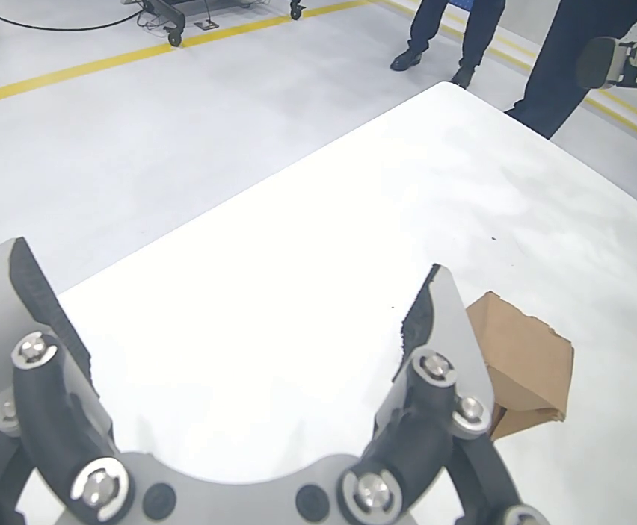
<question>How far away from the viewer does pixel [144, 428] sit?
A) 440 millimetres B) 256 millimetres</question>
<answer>B) 256 millimetres</answer>
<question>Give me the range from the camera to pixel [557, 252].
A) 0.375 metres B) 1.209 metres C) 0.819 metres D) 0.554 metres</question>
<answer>D) 0.554 metres</answer>
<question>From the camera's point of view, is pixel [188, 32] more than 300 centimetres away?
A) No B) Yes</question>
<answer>A) No</answer>
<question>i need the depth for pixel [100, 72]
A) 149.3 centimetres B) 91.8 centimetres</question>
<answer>A) 149.3 centimetres</answer>
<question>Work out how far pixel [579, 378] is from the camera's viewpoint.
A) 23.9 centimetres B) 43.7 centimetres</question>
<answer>B) 43.7 centimetres</answer>
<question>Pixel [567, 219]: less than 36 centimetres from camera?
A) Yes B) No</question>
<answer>B) No</answer>
